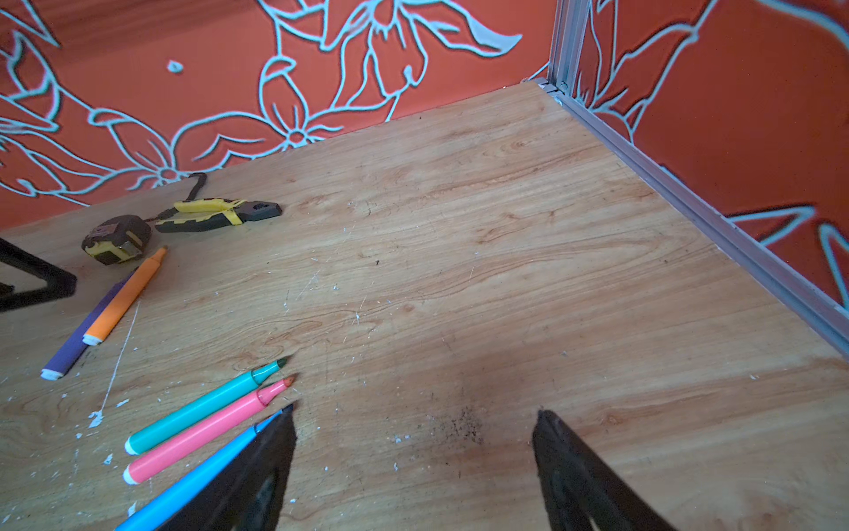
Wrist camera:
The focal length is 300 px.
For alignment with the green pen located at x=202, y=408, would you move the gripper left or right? Left, that's it.
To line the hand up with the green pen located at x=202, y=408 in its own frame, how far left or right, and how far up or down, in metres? Shift 0.162 metres to the left and 0.114 metres down.
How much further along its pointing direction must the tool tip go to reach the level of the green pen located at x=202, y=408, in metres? About 0.096 metres.
